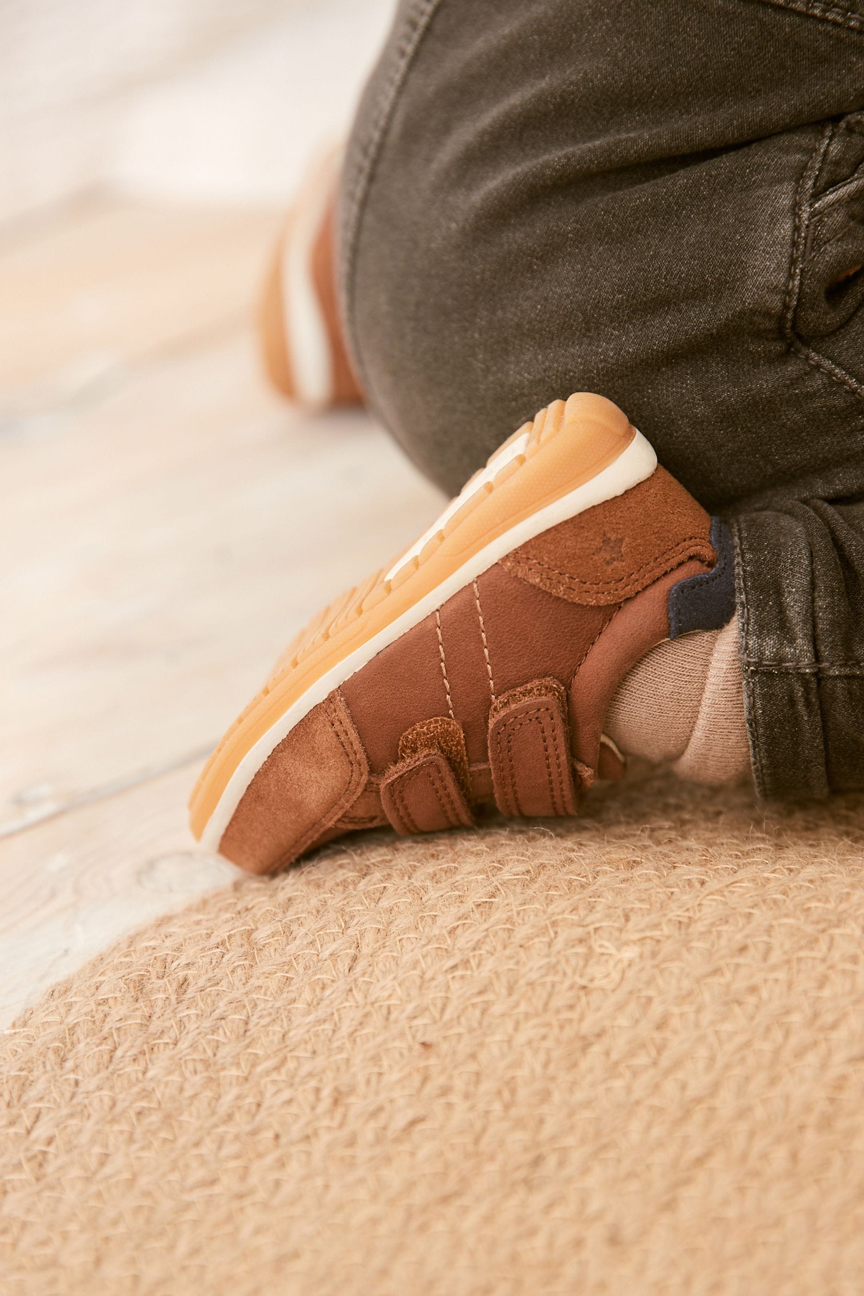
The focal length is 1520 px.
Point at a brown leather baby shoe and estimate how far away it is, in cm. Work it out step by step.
Location: (475, 651)
Edge pixels: (223, 853), (678, 484)
Size in pixels = √((678 - 223)² + (853 - 484)²) = 586 px
Real size ≈ 13.4 cm
Distance from the camera = focal length · real size / size in pixels = 1520 · 13.4 / 586 = 34.8 cm
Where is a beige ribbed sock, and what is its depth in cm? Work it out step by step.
Location: (685, 706)
Edge pixels: (683, 776), (690, 634)
Size in pixels = √((690 - 683)² + (776 - 634)²) = 142 px
Real size ≈ 3.3 cm
Distance from the camera = focal length · real size / size in pixels = 1520 · 3.3 / 142 = 35.3 cm
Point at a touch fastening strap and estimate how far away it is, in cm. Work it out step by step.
Location: (531, 750)
Edge pixels: (529, 684), (535, 814)
Size in pixels = √((535 - 529)² + (814 - 684)²) = 130 px
Real size ≈ 3.0 cm
Distance from the camera = focal length · real size / size in pixels = 1520 · 3.0 / 130 = 35.1 cm
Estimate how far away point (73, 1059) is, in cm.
33.7
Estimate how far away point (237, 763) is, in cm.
35.8
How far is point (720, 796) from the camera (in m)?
0.38
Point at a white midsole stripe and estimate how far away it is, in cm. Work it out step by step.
Location: (469, 572)
Edge pixels: (201, 836), (644, 439)
Size in pixels = √((644 - 201)² + (836 - 439)²) = 595 px
Real size ≈ 13.5 cm
Distance from the camera = focal length · real size / size in pixels = 1520 · 13.5 / 595 = 34.5 cm
